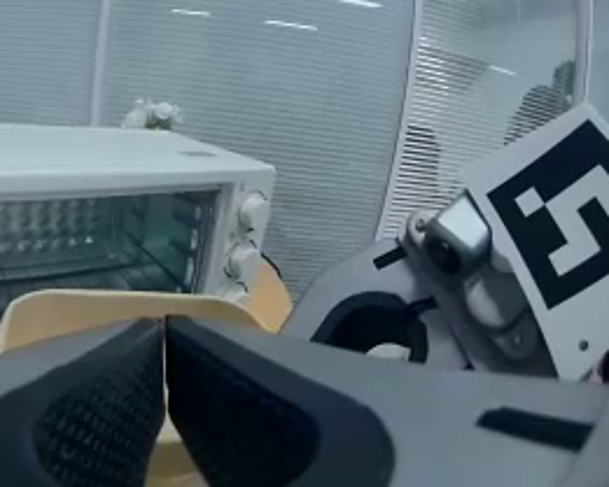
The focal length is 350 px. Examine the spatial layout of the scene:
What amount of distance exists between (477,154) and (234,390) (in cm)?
157.1

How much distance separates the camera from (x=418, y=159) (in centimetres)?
135.5

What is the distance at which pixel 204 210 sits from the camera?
0.403 m

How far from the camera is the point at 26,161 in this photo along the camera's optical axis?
0.740ft

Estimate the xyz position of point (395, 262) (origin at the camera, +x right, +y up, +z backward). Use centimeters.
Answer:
(4.4, -1.0, -18.7)

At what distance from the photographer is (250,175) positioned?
0.395 metres

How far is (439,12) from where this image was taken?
3.821ft

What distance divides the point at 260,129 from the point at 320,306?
1.017 metres

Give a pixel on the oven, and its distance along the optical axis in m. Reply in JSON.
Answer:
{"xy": [68, 236], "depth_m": 0.482}

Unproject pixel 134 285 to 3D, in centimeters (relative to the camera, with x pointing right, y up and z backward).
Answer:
(-25.5, -7.7, -51.9)

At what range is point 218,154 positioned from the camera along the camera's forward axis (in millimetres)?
414

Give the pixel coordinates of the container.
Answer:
[82,308]

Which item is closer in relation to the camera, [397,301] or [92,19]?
[397,301]

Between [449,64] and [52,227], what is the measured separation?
1.380 m

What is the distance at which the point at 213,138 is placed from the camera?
1080mm

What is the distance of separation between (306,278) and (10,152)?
4.000 feet

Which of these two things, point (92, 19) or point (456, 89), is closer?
point (92, 19)

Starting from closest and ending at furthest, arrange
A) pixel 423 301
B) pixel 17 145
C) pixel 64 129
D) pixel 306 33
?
pixel 423 301 < pixel 17 145 < pixel 64 129 < pixel 306 33

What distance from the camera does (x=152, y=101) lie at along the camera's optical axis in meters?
0.966
